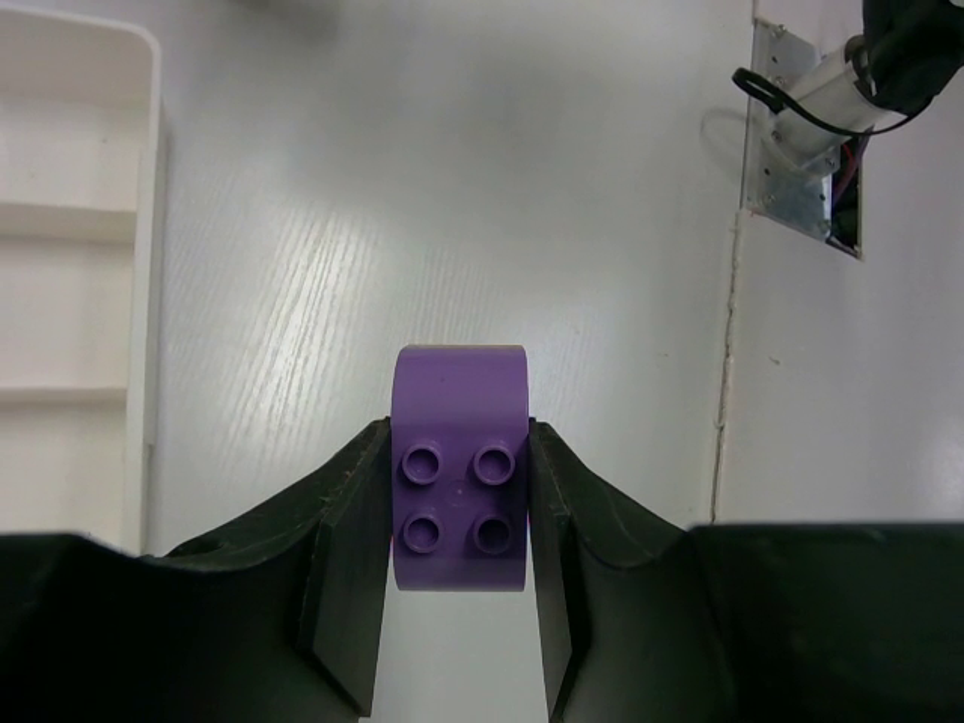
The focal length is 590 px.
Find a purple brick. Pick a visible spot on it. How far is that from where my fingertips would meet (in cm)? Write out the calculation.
Where the fingertips would meet: at (460, 435), depth ≈ 14.9 cm
Purple brick: at (460, 398), depth ≈ 13.7 cm
Forward = object depth − fingertip depth = 13.7 − 14.9 = -1.2 cm
Right of the fingertips ≈ 0.0 cm
Down from the fingertips ≈ -1.0 cm
Total distance = √(forward² + right² + down²) = √((-1.2)² + 0.0² + (-1.0)²) = 1.6 cm
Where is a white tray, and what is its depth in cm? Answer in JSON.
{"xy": [82, 179], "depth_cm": 31.6}
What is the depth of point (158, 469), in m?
0.30
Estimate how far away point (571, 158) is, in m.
0.43
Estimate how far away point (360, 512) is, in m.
0.10
